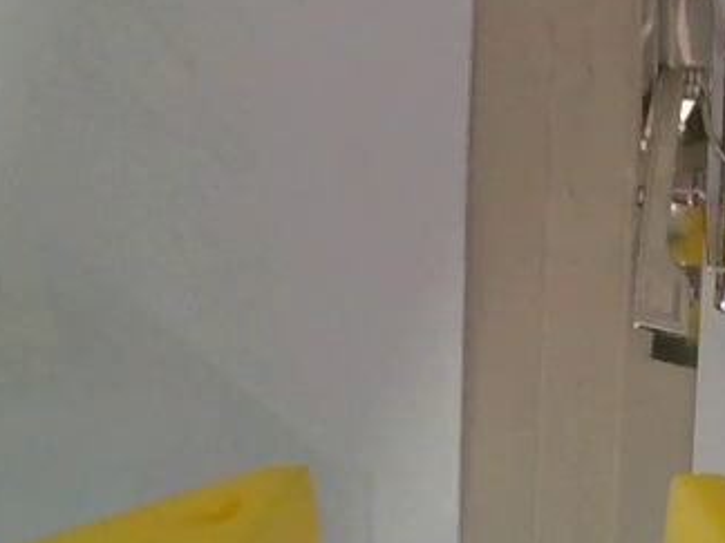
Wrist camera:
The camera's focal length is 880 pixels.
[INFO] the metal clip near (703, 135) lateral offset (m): 0.048 to the right
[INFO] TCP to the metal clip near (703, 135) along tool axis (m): 0.122
